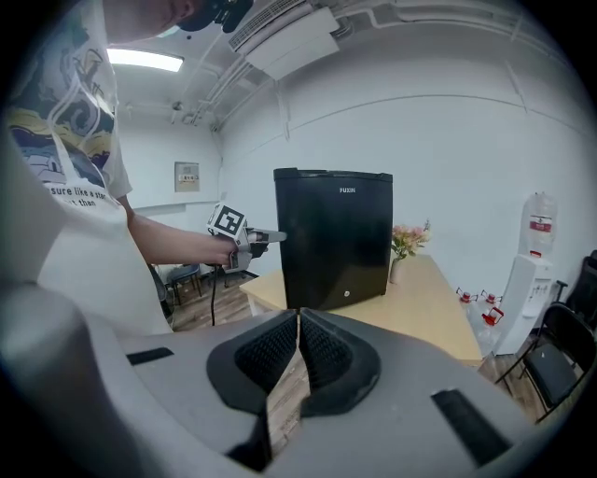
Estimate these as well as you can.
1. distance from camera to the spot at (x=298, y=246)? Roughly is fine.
approx. 42 cm
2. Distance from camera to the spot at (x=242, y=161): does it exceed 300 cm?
no
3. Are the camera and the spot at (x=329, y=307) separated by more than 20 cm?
yes
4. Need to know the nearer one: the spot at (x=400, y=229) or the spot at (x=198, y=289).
the spot at (x=400, y=229)
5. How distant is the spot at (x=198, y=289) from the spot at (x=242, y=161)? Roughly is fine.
approx. 215 cm
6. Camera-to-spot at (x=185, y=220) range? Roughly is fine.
approx. 213 cm
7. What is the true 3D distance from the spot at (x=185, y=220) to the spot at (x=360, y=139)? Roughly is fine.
approx. 287 cm
